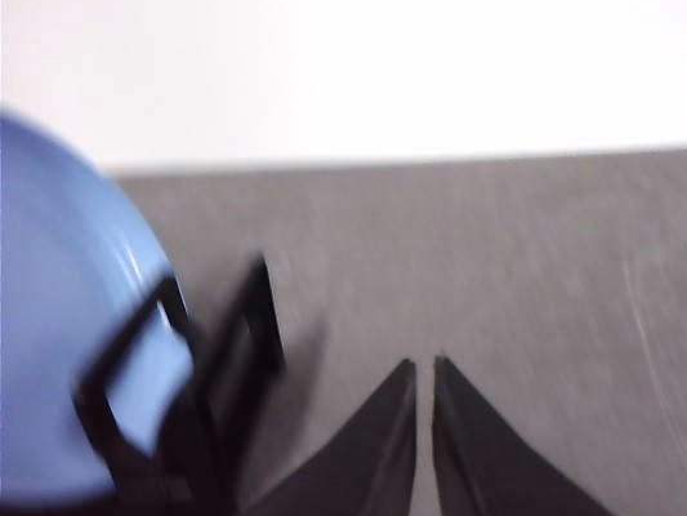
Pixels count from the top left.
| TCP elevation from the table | 0.153 metres |
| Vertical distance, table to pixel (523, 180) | 0.000 metres |
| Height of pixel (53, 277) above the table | 0.079 metres |
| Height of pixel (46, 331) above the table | 0.060 metres |
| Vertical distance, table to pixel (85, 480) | 0.022 metres |
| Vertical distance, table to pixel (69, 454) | 0.026 metres |
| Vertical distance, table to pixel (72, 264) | 0.079 metres |
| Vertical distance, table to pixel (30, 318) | 0.069 metres |
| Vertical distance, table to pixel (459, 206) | 0.000 metres |
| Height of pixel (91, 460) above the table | 0.025 metres |
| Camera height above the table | 0.233 metres |
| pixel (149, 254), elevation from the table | 0.070 metres |
